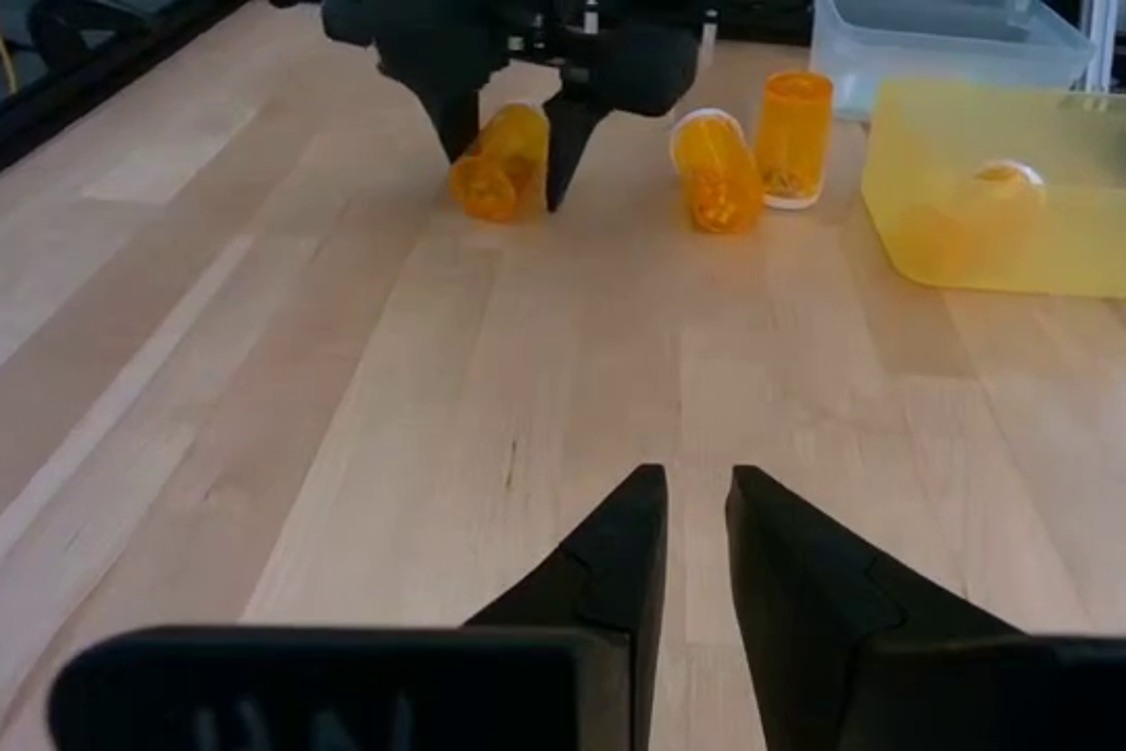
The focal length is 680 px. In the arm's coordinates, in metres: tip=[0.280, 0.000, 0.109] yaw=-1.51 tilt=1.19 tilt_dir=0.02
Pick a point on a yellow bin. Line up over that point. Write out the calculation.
Yellow bin: pixel (1045, 190)
Where the gripper would land: below the image
Offset right in the image ≈ 0.188 m
Offset up in the image ≈ 0.230 m
Image right, in the arm's axes = (cos(yaw), sin(yaw)) = (cos(-1.51), sin(-1.51)) = (0.061, -0.998)
Image up, in the arm's axes = (-sin(yaw), cos(yaw)) = (0.998, 0.061)
Move = offset right × image right + offset up × image up = 0.188 × (0.061, -0.998) + 0.230 × (0.998, 0.061) = (0.241, -0.174) m
Goal = tip + move = (0.280, 0.000) + (0.241, -0.174) = (0.521, -0.174) m
Length of the move = √(0.241² + (-0.174)²) = 0.297 m
Already lined up (within 0.02 m)? 0.297 ≥ 0.02, so no
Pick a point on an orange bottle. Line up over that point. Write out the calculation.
Orange bottle: pixel (499, 170)
Where the gripper would land: below the image
Offset right in the image ≈ -0.079 m
Offset up in the image ≈ 0.279 m
Image right, in the arm's axes = (cos(yaw), sin(yaw)) = (cos(-1.51), sin(-1.51)) = (0.061, -0.998)
Image up, in the arm's axes = (-sin(yaw), cos(yaw)) = (0.998, 0.061)
Move = offset right × image right + offset up × image up = -0.079 × (0.061, -0.998) + 0.279 × (0.998, 0.061) = (0.274, 0.096) m
Goal = tip + move = (0.280, 0.000) + (0.274, 0.096) = (0.554, 0.096) m
Length of the move = √(0.274² + 0.096²) = 0.290 m
Already lined up (within 0.02 m)? 0.290 ≥ 0.02, so no
